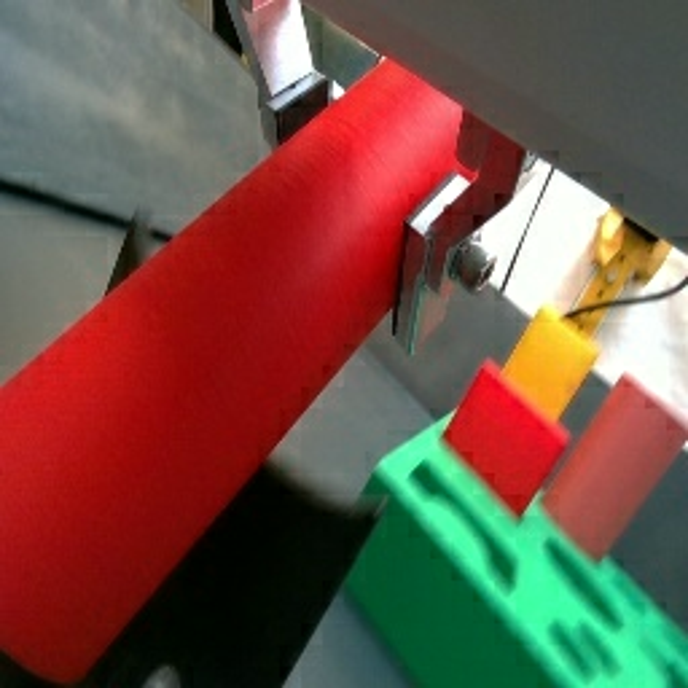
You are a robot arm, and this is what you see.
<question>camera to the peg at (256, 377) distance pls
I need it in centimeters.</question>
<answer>9.8 centimeters.</answer>
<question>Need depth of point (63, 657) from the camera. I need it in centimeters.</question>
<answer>8.3 centimeters.</answer>
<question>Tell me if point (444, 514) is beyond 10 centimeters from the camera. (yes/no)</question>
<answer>Yes.</answer>
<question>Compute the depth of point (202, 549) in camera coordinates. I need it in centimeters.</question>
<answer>13.6 centimeters.</answer>
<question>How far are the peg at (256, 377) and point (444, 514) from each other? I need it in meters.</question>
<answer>0.144 meters.</answer>
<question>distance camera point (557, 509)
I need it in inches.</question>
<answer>12.7 inches.</answer>
